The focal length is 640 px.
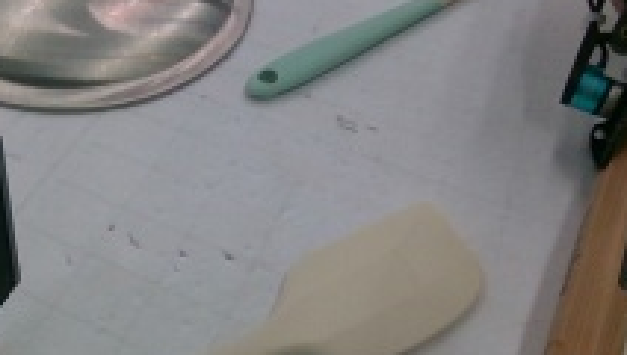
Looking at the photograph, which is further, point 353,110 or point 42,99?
point 353,110

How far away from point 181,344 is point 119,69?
0.116 metres

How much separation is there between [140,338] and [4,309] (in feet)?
0.135

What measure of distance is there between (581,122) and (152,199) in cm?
17.1

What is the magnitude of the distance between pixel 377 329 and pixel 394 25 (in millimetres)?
145

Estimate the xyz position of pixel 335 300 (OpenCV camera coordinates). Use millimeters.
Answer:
(6, 36, 197)

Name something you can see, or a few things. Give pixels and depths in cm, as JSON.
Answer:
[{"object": "whisk handle", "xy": [595, 276], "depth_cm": 19.5}]

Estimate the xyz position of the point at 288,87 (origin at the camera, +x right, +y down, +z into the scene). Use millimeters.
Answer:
(-10, -36, 252)

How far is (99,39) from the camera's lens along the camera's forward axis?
25.4cm

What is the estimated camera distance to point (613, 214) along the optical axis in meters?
0.212

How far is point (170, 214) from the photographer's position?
21.2 cm

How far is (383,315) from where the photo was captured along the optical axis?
19.6 cm

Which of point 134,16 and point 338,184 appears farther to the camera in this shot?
point 134,16

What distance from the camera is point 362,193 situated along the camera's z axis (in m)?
0.228

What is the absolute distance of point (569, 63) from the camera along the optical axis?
11.37 inches

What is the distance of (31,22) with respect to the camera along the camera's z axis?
255mm

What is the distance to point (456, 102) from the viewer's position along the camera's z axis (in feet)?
0.867

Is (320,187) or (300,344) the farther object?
(320,187)
